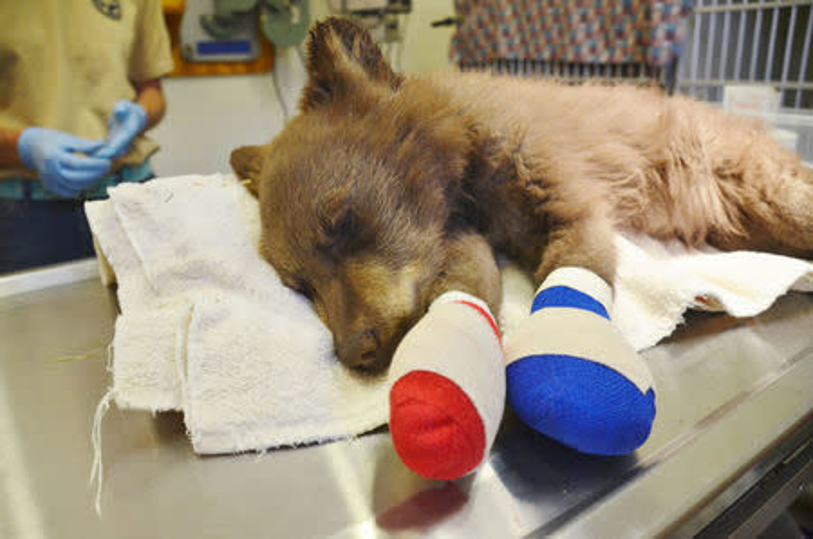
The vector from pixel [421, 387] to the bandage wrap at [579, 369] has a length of thirteen centimetres.
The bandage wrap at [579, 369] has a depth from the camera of sixty-two centimetres.
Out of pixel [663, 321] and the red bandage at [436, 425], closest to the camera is the red bandage at [436, 425].
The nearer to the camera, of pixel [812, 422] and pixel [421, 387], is pixel [421, 387].
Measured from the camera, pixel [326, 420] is seventy-two centimetres away.
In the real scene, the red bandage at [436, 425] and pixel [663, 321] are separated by thirty-six centimetres, point to point.
